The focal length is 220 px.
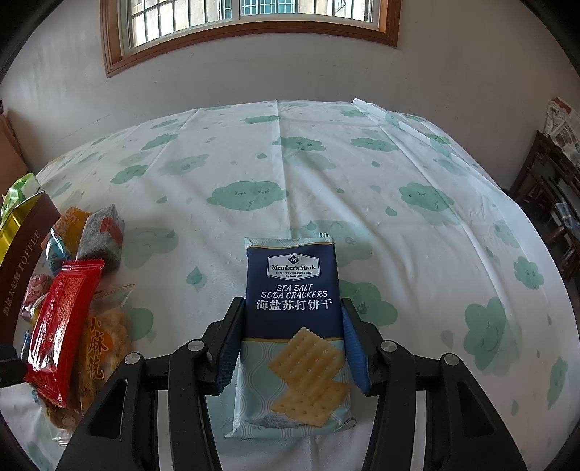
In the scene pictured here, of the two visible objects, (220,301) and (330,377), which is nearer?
(330,377)

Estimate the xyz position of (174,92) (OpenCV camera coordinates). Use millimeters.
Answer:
(-595, -789, 835)

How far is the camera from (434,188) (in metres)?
0.215

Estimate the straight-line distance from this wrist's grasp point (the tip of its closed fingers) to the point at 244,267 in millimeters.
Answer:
43

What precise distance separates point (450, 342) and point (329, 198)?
0.502ft

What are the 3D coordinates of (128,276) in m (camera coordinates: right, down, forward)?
(-0.125, 0.024, 0.139)

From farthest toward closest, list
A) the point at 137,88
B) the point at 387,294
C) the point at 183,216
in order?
the point at 137,88 > the point at 183,216 > the point at 387,294

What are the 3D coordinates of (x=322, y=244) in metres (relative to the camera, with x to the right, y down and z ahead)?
(0.019, 0.000, 0.135)

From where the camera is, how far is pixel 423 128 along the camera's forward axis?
371 mm

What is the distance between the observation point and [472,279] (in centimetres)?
13.9

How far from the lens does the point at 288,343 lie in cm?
9.7

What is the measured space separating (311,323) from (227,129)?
31.6 centimetres

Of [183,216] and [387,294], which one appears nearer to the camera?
[387,294]

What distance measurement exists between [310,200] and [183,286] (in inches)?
4.88

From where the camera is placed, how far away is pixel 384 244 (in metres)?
0.161

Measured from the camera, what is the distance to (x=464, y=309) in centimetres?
12.3

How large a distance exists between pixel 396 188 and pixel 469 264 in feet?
0.355

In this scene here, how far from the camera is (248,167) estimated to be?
0.228 metres

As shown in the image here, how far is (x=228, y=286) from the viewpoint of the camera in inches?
5.43

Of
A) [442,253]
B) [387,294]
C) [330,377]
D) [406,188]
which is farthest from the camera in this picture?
[406,188]

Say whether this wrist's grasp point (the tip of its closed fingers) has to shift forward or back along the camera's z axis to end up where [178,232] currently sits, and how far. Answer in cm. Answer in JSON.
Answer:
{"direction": "forward", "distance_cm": 3.8}

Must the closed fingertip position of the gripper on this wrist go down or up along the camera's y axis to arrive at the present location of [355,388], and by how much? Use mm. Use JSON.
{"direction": "down", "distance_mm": 40}

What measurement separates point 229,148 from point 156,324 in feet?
0.741

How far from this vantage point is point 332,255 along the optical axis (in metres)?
0.129

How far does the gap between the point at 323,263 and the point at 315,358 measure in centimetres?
5.4

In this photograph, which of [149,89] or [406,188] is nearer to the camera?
[406,188]

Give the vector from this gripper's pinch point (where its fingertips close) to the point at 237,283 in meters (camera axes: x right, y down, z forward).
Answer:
(-0.035, -0.012, 0.010)
